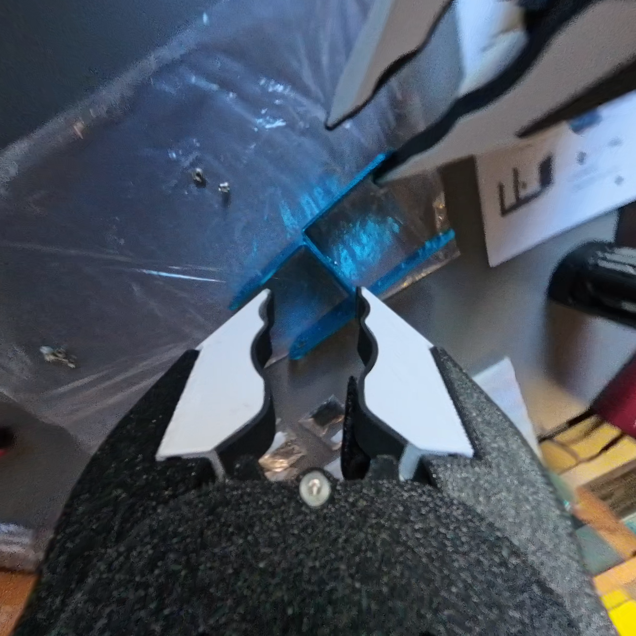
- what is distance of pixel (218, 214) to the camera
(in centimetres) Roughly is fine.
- Roughly 16 cm from the viewpoint.
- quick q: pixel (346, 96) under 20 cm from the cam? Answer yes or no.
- yes
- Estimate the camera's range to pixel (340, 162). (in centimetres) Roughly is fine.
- It's 16 cm away.
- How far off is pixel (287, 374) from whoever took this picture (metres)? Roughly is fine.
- Its depth is about 0.21 m.
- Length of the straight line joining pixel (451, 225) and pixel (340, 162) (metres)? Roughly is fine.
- Just about 0.09 m.
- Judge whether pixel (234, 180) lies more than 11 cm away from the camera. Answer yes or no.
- yes
